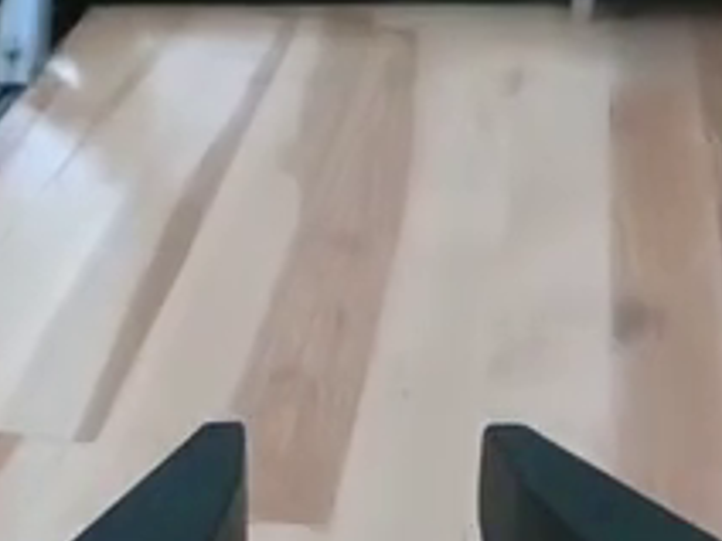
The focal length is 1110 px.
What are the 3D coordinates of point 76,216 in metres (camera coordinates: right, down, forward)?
(-0.133, -0.025, 0.505)

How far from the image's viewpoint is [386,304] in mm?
443

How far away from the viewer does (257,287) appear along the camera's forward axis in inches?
17.94

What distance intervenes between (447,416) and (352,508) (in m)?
0.053

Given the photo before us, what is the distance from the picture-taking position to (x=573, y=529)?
8.2 centimetres

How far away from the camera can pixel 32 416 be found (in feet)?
1.316

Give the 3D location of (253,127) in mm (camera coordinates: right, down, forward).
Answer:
(-56, -73, 564)

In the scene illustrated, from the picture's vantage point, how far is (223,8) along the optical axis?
68.4cm

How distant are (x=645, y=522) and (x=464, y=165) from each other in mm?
445

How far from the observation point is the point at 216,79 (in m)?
0.608

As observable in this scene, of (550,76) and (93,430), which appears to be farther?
(550,76)

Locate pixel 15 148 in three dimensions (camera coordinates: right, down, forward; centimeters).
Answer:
(-18.0, -6.4, 56.2)

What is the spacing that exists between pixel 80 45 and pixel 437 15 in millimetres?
215

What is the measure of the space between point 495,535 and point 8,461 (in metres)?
0.318

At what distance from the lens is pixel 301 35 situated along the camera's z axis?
0.646 meters

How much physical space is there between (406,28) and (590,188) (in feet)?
0.631

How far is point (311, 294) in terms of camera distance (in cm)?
45.2

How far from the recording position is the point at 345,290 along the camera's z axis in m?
0.451

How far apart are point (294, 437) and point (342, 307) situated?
0.073 meters
